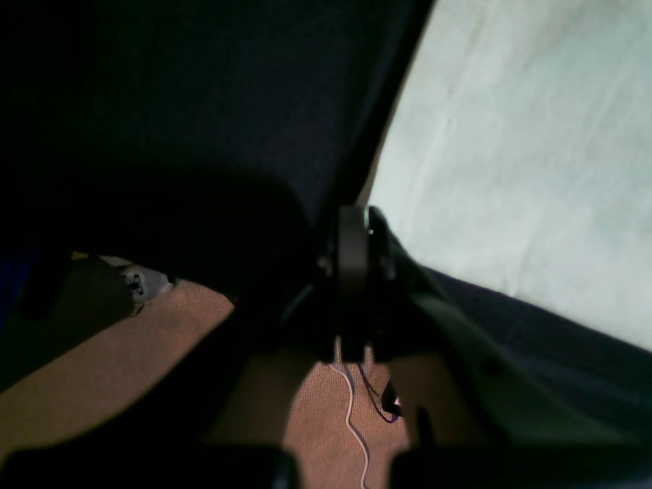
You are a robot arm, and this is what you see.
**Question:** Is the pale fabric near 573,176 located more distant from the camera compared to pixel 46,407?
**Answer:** No

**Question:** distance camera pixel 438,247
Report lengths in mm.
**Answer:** Around 133 mm

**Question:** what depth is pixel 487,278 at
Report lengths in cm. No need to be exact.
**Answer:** Around 13 cm

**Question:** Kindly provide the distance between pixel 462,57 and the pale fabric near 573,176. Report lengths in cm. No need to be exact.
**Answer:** Around 6 cm

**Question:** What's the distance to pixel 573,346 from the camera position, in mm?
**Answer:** Around 137 mm

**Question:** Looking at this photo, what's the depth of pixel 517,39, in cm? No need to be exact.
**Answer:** Around 12 cm

